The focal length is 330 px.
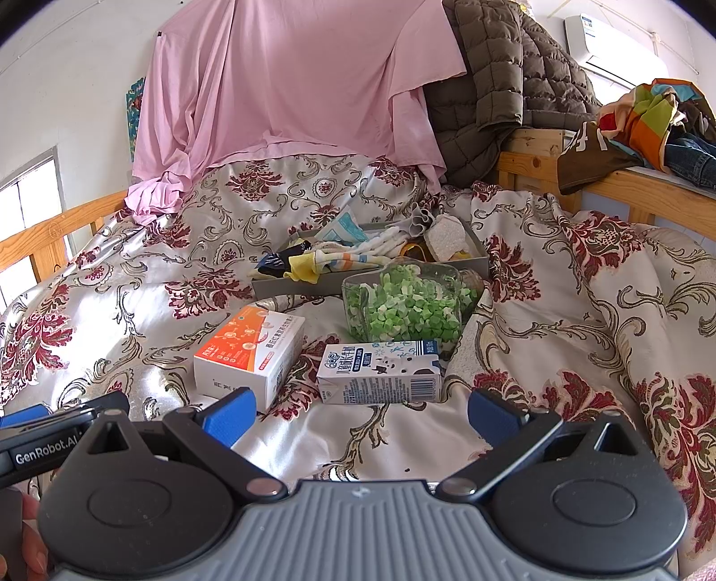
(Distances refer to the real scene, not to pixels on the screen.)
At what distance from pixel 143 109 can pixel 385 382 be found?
1.402m

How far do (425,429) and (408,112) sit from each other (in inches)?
35.05

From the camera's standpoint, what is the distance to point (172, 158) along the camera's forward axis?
100.5 centimetres

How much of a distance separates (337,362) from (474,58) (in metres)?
0.890

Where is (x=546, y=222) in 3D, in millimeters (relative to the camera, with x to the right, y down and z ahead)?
(312, -149, 488)

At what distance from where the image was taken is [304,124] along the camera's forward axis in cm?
105.0

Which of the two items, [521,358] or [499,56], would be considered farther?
[499,56]

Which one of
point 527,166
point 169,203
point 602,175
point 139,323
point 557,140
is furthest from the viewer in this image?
point 169,203

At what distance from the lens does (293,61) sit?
958 millimetres

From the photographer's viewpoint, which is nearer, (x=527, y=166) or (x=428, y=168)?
(x=527, y=166)

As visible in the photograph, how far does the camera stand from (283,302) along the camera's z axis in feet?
1.431

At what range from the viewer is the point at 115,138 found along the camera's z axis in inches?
39.89

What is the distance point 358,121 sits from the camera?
1073mm

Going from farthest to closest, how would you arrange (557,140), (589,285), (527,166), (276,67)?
(276,67) → (527,166) → (557,140) → (589,285)

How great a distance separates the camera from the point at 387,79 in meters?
1.000

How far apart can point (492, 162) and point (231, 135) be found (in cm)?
89.0

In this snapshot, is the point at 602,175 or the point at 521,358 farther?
the point at 602,175

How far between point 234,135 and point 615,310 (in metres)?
1.219

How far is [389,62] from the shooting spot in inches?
38.63

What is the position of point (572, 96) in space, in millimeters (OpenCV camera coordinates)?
(612, -623, 671)

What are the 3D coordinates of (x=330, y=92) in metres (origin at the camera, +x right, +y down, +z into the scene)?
(-0.116, -0.799, 1.027)

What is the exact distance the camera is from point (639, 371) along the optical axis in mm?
213

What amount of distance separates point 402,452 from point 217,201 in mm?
754
